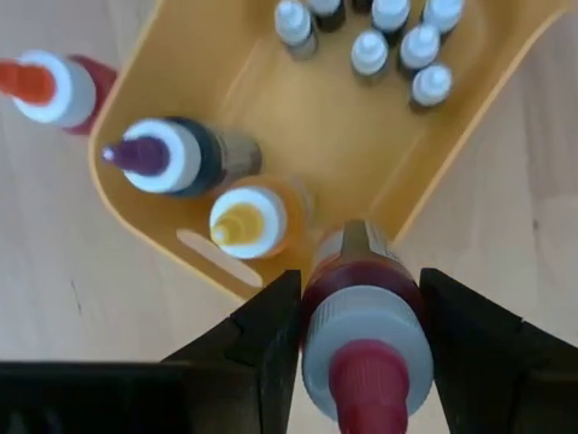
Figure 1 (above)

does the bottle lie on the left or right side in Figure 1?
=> Left
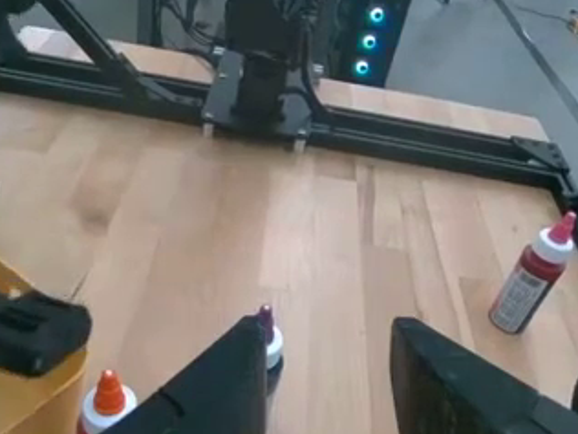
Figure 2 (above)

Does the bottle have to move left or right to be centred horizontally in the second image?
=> Left
